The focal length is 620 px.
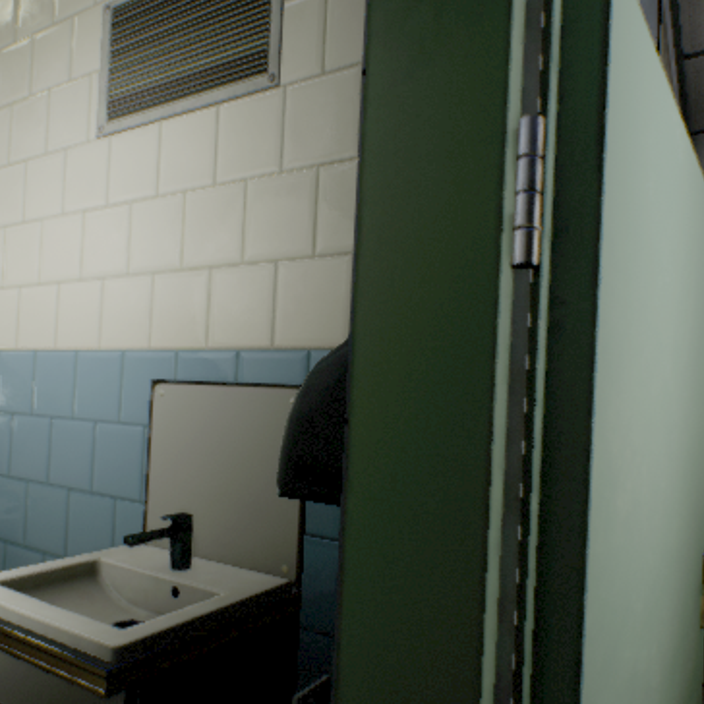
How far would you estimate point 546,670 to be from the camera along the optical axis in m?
0.78

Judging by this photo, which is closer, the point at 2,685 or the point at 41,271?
the point at 2,685

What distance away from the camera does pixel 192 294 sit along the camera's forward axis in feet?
6.27

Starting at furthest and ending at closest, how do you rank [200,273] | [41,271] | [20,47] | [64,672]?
[20,47]
[41,271]
[200,273]
[64,672]

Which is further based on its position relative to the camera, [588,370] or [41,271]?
[41,271]

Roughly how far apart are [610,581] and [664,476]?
1.44ft

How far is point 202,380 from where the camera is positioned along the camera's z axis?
186 centimetres

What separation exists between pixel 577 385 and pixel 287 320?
105 cm

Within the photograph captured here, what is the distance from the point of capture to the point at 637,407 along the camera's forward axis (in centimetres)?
100

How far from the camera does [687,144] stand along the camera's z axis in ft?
4.53

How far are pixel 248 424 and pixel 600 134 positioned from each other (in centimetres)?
121

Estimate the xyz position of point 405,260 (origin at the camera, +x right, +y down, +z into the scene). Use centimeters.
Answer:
(7, -12, 83)

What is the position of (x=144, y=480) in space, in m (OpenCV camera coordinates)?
(-0.68, 0.42, 1.95)

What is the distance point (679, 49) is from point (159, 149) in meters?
2.73

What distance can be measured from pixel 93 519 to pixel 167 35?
163 centimetres

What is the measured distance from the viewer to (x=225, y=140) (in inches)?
74.8

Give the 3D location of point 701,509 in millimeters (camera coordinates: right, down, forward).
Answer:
(952, 440, 1742)

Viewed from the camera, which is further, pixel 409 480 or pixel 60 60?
pixel 60 60

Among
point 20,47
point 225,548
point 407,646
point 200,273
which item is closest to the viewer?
point 407,646

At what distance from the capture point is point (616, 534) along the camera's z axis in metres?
0.89

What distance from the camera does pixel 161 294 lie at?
1.98m

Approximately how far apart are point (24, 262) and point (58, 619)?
64.1 inches

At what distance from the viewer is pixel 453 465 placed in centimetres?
77
